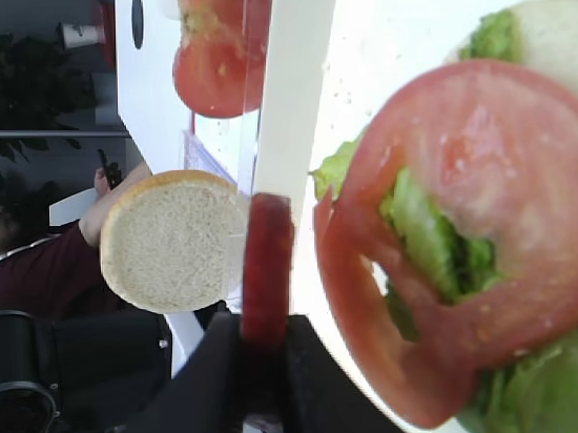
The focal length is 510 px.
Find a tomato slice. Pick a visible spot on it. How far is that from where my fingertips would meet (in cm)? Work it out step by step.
Where the fingertips would meet: pixel (262, 354), depth: about 11.9 cm
Tomato slice: pixel (493, 138), depth: about 10.6 cm
Ahead = object depth - fingertip depth = 10.6 - 11.9 = -1.3 cm
Right of the fingertips: about 4.7 cm
Down from the fingertips: about -4.8 cm
Total distance = sqrt(ahead^2 + right^2 + down^2) = sqrt((-1.3)^2 + 4.7^2 + (-4.8)^2) = 6.8 cm
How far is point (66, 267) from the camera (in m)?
1.369
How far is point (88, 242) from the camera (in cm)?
136.9
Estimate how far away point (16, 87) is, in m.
2.856
